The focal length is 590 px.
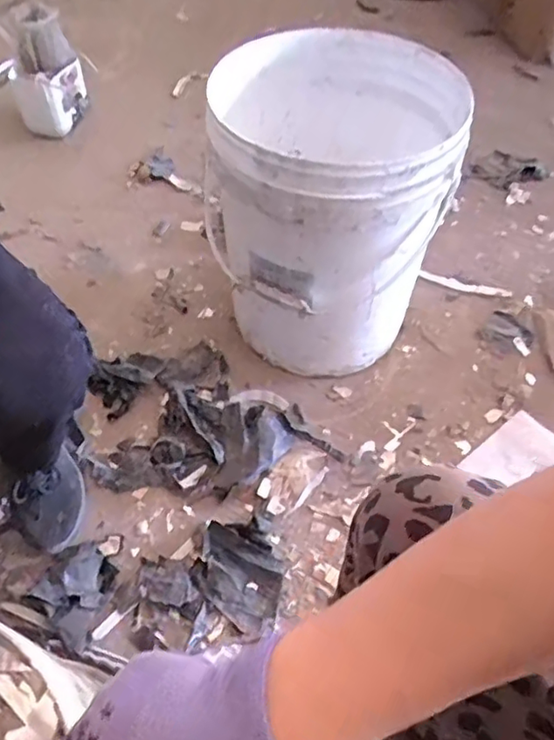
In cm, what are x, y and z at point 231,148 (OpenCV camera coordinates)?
(-5.2, -25.0, 67.0)

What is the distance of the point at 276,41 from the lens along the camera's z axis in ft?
2.786

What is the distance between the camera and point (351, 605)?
0.255m

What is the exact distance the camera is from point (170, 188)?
1234 mm

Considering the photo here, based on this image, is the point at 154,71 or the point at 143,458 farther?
the point at 154,71

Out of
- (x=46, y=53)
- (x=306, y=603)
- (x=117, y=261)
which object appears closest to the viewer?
(x=306, y=603)

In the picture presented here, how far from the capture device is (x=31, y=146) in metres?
1.303

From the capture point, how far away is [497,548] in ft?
0.793

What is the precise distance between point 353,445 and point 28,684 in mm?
600

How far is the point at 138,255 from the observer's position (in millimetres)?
1102

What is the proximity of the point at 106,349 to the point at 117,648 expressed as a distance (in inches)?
18.24

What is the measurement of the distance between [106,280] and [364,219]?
0.570m

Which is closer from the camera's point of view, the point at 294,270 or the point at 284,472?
the point at 294,270

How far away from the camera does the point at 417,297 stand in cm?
107.4

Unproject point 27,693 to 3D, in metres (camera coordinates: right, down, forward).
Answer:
(-0.144, 0.186, 0.342)

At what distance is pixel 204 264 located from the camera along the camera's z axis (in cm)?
107.3

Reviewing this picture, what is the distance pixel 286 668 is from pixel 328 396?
0.692 m

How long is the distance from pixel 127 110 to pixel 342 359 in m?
0.876

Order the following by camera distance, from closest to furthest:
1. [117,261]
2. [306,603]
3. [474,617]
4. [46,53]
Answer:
[474,617]
[306,603]
[117,261]
[46,53]

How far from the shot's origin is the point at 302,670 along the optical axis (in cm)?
24.4

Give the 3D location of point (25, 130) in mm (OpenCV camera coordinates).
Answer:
(-557, -530, 1315)

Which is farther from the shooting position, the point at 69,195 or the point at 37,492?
the point at 69,195

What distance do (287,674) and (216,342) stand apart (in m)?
0.758
